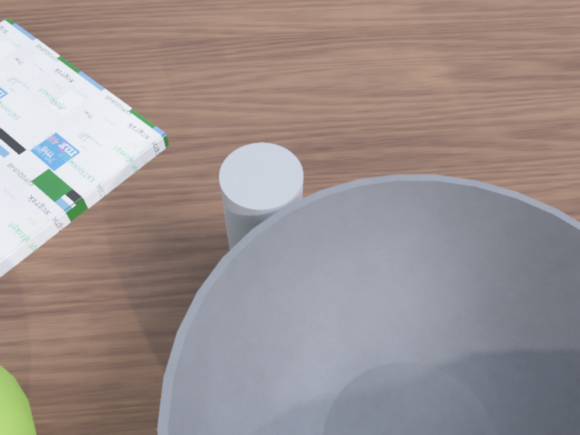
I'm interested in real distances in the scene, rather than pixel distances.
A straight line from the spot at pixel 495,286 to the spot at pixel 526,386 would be 0.041 metres long.
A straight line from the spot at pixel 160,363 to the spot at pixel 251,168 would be 0.093 metres long.
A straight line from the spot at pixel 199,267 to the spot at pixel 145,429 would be 0.074 metres long.
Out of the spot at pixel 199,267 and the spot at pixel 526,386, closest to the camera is the spot at pixel 526,386.
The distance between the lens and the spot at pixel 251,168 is 0.222 metres.
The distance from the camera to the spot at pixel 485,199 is 0.223 metres.
